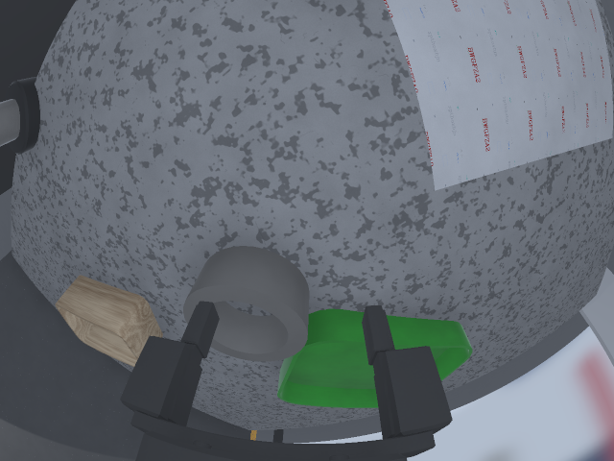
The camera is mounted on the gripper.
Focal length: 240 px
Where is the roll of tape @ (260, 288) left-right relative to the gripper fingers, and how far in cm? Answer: 2.5 to the left
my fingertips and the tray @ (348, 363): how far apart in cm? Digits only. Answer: 25.0
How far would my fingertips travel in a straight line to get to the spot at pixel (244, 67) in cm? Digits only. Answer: 14.7
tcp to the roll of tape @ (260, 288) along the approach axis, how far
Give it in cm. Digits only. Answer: 5.3
